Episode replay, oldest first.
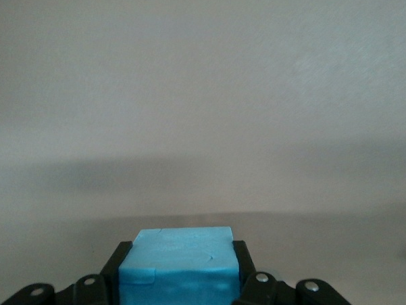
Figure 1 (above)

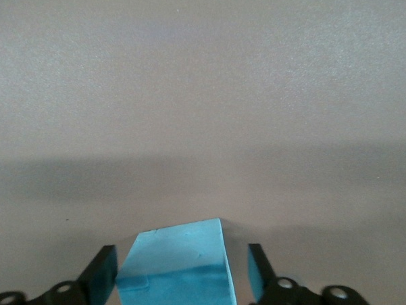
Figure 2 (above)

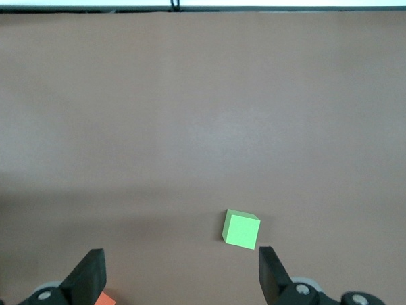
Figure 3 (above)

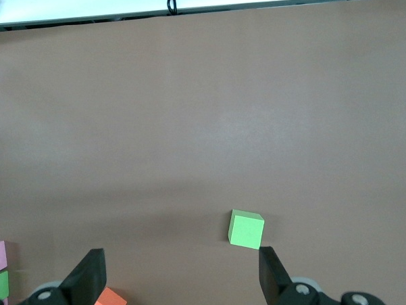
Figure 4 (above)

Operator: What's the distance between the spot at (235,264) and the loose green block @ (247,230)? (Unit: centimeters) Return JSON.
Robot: {"estimate_cm": 11.1}
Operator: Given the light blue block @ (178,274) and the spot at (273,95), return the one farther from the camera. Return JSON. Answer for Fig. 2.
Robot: {"estimate": "spot at (273,95)"}
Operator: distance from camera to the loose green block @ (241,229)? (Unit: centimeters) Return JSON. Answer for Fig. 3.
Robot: {"estimate_cm": 52.9}
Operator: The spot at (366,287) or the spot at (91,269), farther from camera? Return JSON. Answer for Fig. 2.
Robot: {"estimate": "spot at (366,287)"}
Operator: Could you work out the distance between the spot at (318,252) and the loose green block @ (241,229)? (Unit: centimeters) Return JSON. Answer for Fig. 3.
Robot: {"estimate_cm": 20.7}
